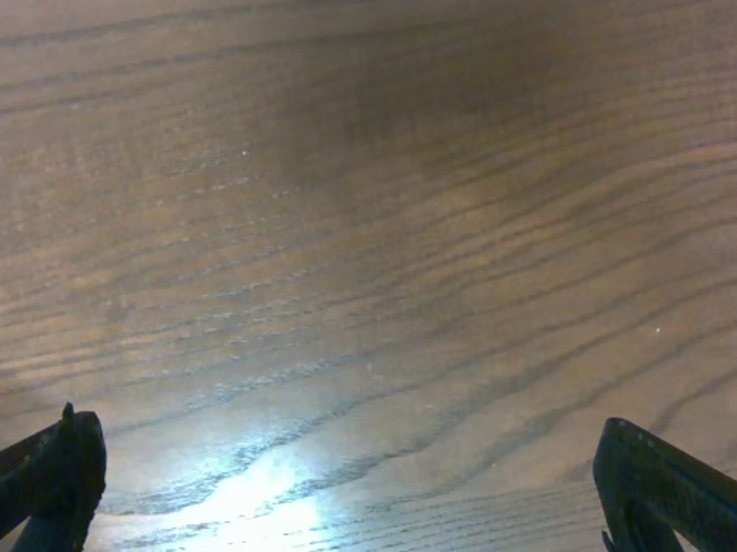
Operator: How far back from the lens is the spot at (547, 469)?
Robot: about 20.5 centimetres
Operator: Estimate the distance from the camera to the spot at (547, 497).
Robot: about 20.6 centimetres
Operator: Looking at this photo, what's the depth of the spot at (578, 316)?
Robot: about 20.3 centimetres
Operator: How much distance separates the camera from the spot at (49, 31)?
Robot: about 20.5 centimetres
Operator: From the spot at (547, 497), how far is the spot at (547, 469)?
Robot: about 1.1 centimetres
